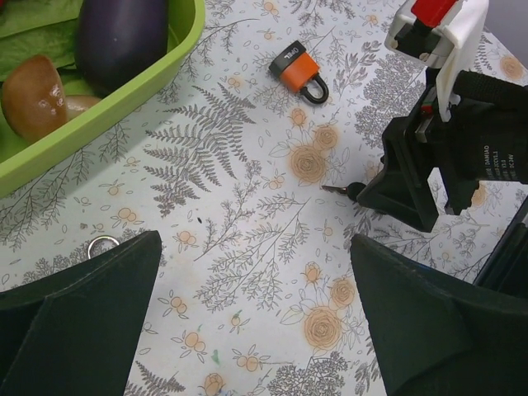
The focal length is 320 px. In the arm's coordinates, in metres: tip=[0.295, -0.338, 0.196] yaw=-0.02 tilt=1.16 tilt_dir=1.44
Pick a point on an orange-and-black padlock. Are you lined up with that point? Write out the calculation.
Orange-and-black padlock: pixel (294, 66)
Where the gripper would land if lowered straight down: (212, 266)
Offset right in the image: about 0.077 m
Offset up in the image: about 0.217 m
Image right, in the arm's axes = (cos(yaw), sin(yaw)) = (cos(-0.02), sin(-0.02)) = (1.000, -0.020)
Image up, in the arm's axes = (-sin(yaw), cos(yaw)) = (0.020, 1.000)
Move = offset right * image right + offset up * image up = 0.077 * (1.000, -0.020) + 0.217 * (0.020, 1.000) = (0.081, 0.215) m
New position = tip + move = (0.295, -0.338) + (0.081, 0.215) = (0.376, -0.123) m
Length of the move = sqrt(0.081^2 + 0.215^2) = 0.230 m
Lined up (within 0.02 m)? 0.230 >= 0.02, so no
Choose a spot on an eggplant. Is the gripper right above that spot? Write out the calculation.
Eggplant: pixel (121, 37)
Where the gripper would land if lowered straight down: (212, 266)
Offset right in the image: about -0.091 m
Offset up in the image: about 0.174 m
Image right, in the arm's axes = (cos(yaw), sin(yaw)) = (cos(-0.02), sin(-0.02)) = (1.000, -0.020)
Image up, in the arm's axes = (-sin(yaw), cos(yaw)) = (0.020, 1.000)
Move = offset right * image right + offset up * image up = -0.091 * (1.000, -0.020) + 0.174 * (0.020, 1.000) = (-0.088, 0.176) m
New position = tip + move = (0.295, -0.338) + (-0.088, 0.176) = (0.207, -0.162) m
Length of the move = sqrt((-0.088)^2 + 0.176^2) = 0.197 m
Lined up (within 0.02 m)? 0.197 >= 0.02, so no
